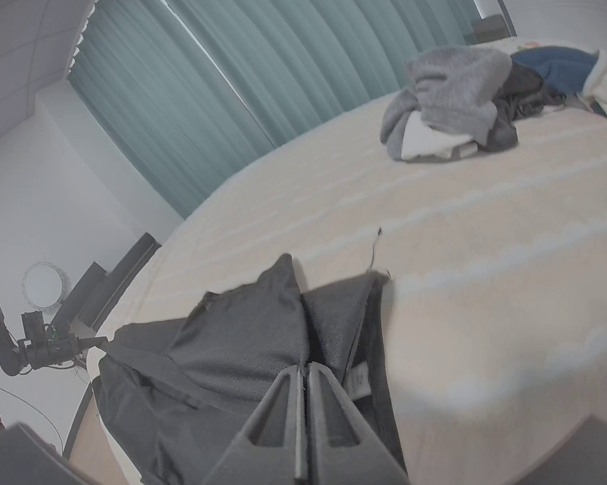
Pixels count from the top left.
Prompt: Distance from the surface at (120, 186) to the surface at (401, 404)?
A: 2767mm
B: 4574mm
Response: A

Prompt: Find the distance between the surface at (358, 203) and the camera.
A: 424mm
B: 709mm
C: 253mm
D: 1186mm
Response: C

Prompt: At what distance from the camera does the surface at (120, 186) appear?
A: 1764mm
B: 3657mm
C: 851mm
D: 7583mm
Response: A

